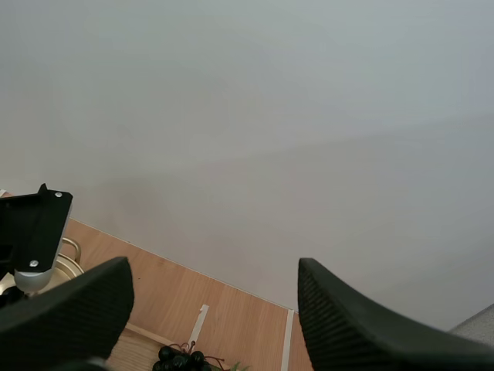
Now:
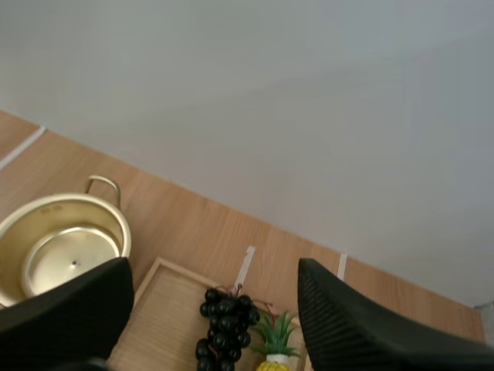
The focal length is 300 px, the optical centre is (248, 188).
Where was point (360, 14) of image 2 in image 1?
[288, 117]
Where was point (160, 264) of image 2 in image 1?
hidden
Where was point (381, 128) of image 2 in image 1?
[312, 198]
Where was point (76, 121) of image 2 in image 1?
[41, 184]
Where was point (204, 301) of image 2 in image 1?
[157, 359]
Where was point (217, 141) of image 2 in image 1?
[177, 206]
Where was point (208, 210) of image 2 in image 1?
[164, 270]
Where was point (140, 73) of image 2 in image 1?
[112, 147]
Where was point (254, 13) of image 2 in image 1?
[212, 110]
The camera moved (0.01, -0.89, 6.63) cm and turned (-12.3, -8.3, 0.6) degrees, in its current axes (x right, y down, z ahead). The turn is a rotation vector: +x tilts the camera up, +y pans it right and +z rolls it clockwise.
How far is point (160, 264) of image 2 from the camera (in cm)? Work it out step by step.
Match in image 1: hidden, so can't triangulate
Estimated depth ≈ 44.7 cm
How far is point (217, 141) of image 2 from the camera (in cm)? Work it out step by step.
Match in image 1: (177, 206)
Lens distortion: small
Corrected for the turn = (177, 206) rotated by (12.3, 8.3, -0.6) degrees = (221, 142)
Shift in x = 221 - 217 = 4 px, too small to triangulate
Estimated depth ≈ 44.3 cm
